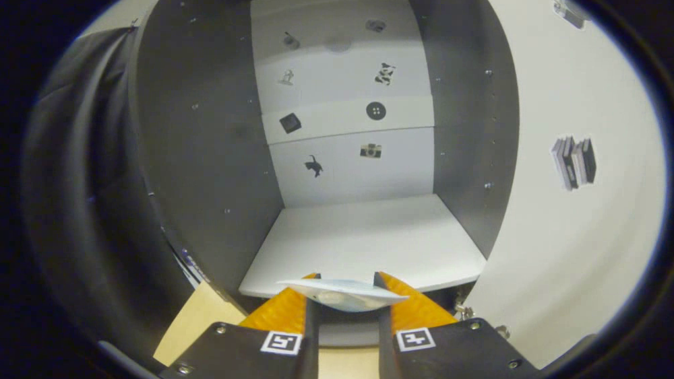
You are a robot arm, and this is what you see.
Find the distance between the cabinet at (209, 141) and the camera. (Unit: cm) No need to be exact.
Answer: 25
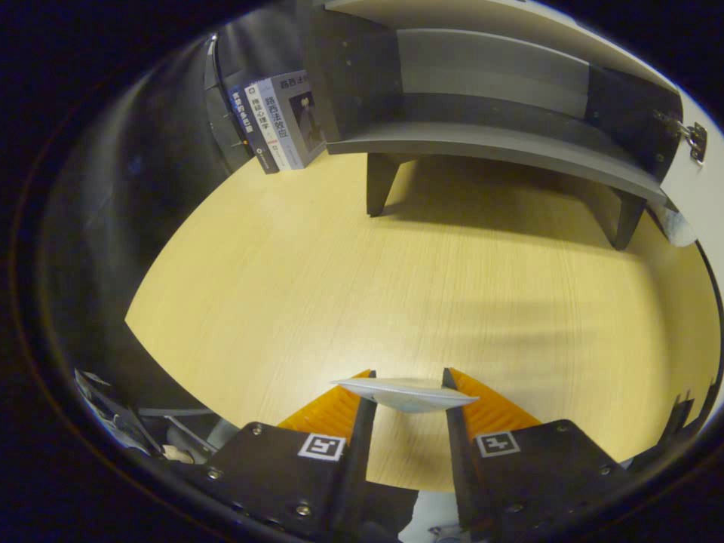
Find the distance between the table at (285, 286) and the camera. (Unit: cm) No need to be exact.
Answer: 27
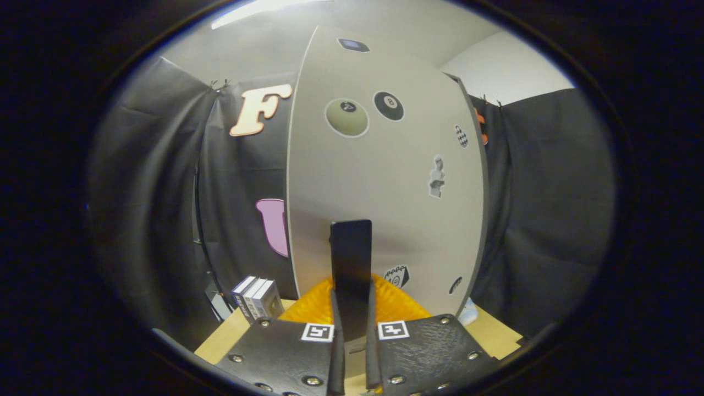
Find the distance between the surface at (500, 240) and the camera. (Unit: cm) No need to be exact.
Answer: 84
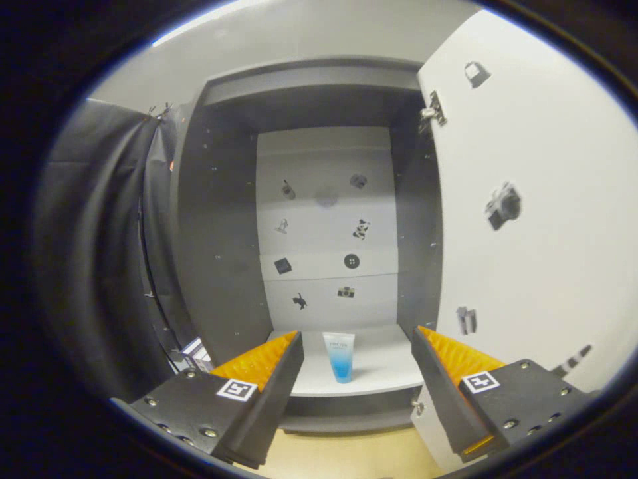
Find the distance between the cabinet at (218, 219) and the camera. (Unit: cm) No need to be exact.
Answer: 36
